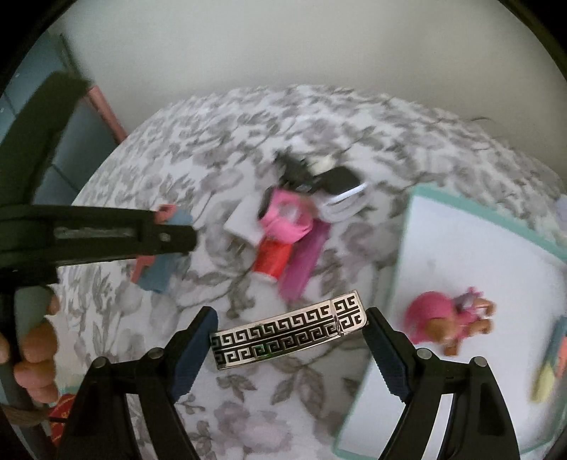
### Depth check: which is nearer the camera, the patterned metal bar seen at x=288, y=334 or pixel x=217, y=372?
the patterned metal bar seen at x=288, y=334

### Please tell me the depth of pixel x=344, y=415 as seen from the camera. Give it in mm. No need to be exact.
126 mm

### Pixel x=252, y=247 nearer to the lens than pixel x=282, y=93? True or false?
true

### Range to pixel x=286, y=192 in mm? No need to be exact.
187 mm

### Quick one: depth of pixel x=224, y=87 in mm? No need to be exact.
498 mm

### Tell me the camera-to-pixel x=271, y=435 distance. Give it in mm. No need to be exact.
127 mm

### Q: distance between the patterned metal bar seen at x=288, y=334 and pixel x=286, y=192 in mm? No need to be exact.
125 mm

